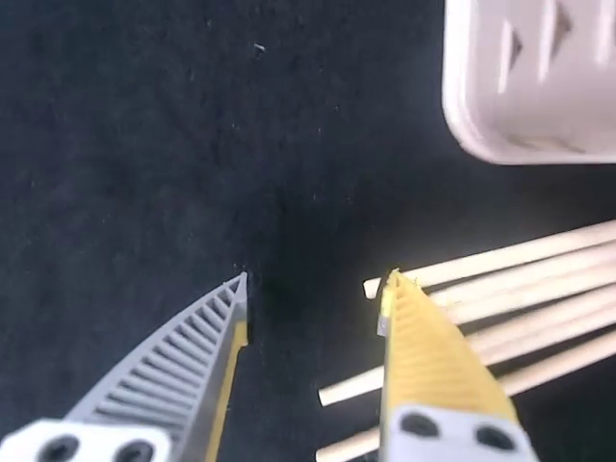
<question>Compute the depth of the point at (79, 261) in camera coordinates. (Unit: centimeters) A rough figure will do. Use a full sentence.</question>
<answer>The z-distance from the camera to the point at (79, 261) is 13cm.</answer>
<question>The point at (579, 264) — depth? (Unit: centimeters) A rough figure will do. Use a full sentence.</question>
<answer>From where the picture was taken, the point at (579, 264) is about 13cm away.</answer>
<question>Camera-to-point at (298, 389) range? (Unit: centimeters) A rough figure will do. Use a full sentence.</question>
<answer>From the lens, the point at (298, 389) is about 14cm away.</answer>
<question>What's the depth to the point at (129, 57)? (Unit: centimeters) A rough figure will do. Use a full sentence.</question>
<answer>Measured from the camera, the point at (129, 57) is 12cm away.</answer>
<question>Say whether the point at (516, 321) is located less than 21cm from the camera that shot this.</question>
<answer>yes</answer>
